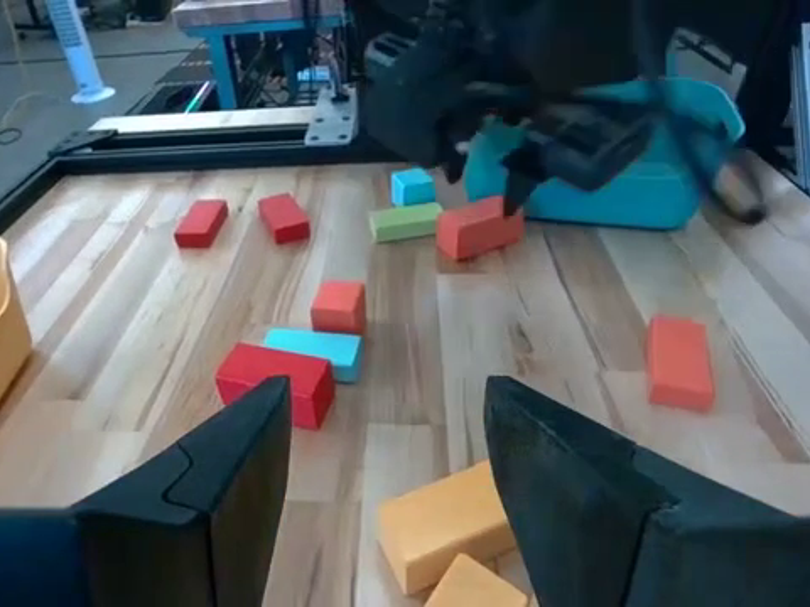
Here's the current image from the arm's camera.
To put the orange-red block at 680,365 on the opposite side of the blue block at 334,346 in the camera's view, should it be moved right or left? left
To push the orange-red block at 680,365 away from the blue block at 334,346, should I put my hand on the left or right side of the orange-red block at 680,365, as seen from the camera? left
